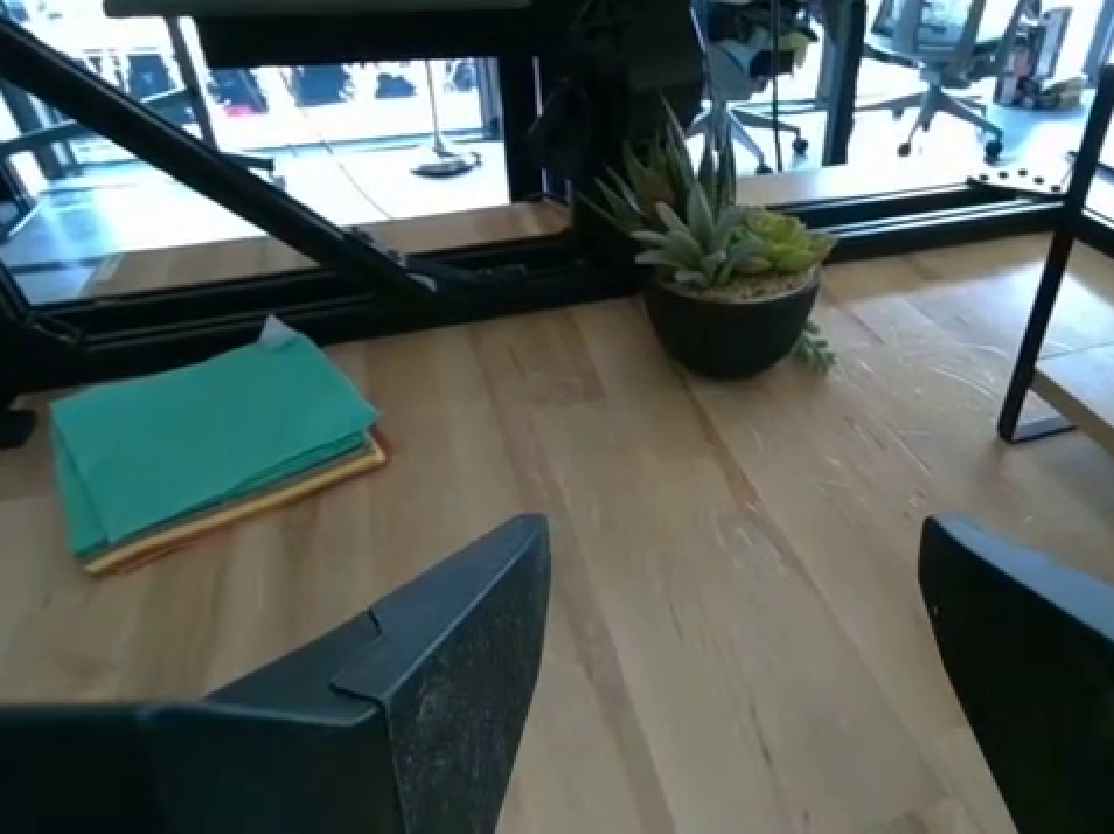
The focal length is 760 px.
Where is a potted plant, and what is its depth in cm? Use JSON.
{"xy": [734, 258], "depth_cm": 38.9}
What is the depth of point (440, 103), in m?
3.178
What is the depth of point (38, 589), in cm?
31.1
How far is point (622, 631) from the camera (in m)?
0.295
